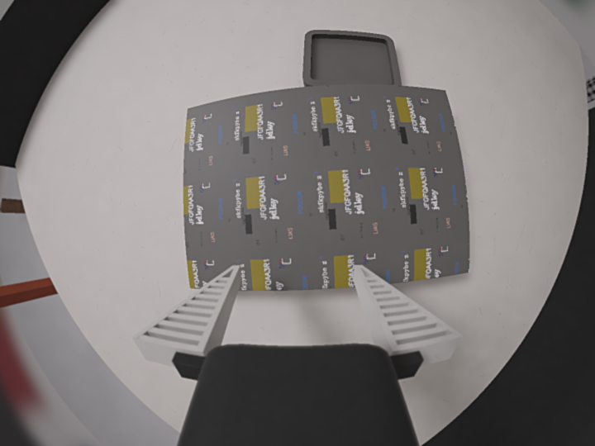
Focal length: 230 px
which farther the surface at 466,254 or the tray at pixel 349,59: The tray at pixel 349,59.
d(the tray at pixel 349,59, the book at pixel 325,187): 13.9 centimeters.
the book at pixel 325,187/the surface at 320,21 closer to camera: The book at pixel 325,187.
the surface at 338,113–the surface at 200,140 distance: 11.3 centimeters.
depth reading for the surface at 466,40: 16.8 centimeters.
